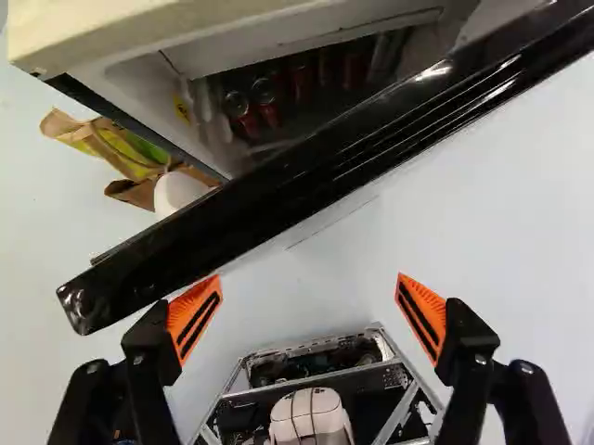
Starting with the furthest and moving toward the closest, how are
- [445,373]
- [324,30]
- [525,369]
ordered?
1. [324,30]
2. [445,373]
3. [525,369]

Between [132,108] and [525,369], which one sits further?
[132,108]

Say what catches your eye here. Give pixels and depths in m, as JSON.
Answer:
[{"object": "small white-topped fridge", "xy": [139, 29], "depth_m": 0.132}]

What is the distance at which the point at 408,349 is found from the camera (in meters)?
0.897

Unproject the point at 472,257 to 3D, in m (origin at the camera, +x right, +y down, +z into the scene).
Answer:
(0.672, 0.099, 0.895)

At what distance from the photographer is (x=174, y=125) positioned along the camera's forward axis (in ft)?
0.823

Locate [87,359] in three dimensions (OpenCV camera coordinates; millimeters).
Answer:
(-959, 554, 942)

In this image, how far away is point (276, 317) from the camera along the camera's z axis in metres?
0.924

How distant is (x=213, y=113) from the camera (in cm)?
37.2

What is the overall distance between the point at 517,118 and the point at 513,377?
4.056 ft

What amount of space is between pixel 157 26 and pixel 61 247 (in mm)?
1328

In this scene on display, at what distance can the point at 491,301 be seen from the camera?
0.888m

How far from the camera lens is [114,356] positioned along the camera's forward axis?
3.088 ft

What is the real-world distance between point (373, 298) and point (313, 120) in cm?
70.8

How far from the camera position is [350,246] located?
3.007 ft

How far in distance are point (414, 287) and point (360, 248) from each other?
30.57 inches

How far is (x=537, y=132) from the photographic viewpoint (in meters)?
0.891

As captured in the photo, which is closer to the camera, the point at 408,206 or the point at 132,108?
the point at 132,108
